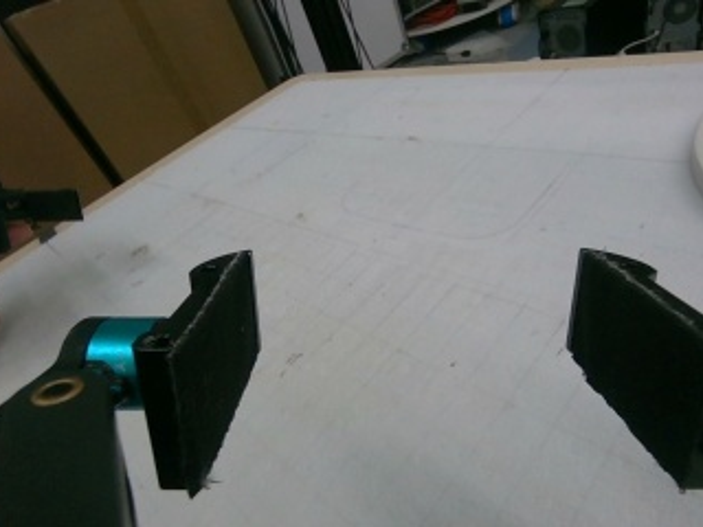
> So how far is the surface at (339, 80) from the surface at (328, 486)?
544 millimeters.
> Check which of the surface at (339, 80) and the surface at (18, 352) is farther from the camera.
The surface at (339, 80).
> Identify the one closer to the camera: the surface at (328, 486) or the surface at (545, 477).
The surface at (545, 477).
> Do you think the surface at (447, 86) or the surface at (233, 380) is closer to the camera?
The surface at (233, 380).
